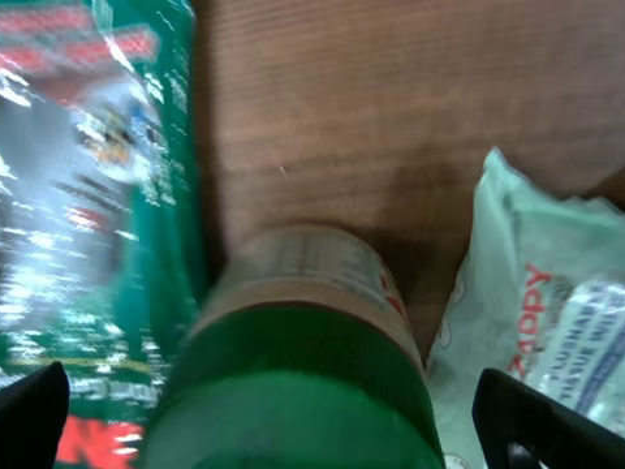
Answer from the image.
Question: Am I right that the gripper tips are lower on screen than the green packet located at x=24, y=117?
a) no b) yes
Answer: b

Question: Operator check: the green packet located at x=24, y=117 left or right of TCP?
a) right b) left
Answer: b

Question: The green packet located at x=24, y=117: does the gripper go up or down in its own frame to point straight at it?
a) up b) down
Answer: a

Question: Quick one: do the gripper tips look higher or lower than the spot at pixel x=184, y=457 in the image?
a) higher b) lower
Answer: a

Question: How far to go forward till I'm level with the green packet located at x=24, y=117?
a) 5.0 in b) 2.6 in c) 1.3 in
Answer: b

